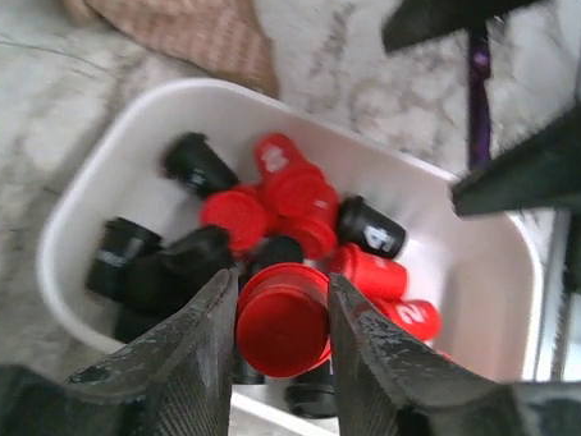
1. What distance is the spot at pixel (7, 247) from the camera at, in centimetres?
29.2 cm or so.
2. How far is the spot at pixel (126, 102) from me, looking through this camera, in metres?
0.351 m or so.
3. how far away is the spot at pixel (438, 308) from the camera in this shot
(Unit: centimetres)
32.5 cm from the camera.
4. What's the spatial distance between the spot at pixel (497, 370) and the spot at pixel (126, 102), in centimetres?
About 29.1 cm, straight-line.
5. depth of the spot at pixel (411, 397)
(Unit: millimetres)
Looks like 62 mm.
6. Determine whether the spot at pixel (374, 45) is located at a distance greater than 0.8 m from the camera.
no
